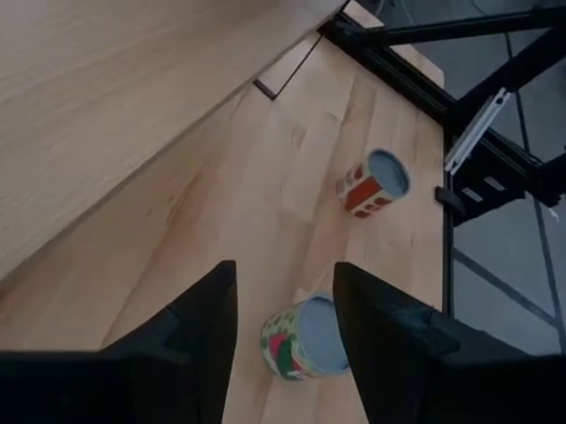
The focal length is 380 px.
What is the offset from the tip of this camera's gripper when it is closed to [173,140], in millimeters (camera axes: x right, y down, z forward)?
(-60, -58, 88)

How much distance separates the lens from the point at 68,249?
0.280 m

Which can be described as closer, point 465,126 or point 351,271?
point 351,271

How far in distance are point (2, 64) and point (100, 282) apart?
0.170 metres

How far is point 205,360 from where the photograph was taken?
6.3cm

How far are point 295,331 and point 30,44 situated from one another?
246 millimetres

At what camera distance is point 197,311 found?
0.234ft

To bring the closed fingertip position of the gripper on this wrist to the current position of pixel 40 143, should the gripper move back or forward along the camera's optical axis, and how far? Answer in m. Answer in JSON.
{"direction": "forward", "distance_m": 0.048}

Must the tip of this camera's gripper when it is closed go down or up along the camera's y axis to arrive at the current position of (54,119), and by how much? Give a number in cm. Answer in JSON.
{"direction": "up", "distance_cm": 6.2}

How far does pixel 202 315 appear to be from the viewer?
70 millimetres

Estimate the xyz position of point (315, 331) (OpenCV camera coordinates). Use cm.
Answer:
(2.5, 9.5, 30.5)

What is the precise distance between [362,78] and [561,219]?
2622 mm

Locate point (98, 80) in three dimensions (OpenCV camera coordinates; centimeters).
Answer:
(-9.3, -6.7, 18.7)

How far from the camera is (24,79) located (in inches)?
6.53

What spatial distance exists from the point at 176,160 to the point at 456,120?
1.747ft

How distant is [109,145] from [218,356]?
136 millimetres

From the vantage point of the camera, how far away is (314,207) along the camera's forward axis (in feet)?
1.442

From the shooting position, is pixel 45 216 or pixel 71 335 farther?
pixel 71 335

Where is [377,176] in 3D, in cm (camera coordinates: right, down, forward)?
(10.6, -4.0, 43.8)

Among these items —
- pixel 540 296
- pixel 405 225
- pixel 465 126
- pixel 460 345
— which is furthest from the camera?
pixel 540 296

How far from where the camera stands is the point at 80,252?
0.283m

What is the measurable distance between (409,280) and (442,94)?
40.3 cm

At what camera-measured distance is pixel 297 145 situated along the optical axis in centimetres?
47.2

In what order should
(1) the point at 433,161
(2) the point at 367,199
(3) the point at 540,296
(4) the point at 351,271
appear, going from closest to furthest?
(4) the point at 351,271 < (2) the point at 367,199 < (1) the point at 433,161 < (3) the point at 540,296

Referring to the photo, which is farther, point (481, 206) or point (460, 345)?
point (481, 206)

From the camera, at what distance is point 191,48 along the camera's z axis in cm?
23.2

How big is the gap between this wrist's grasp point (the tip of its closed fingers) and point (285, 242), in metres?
0.286
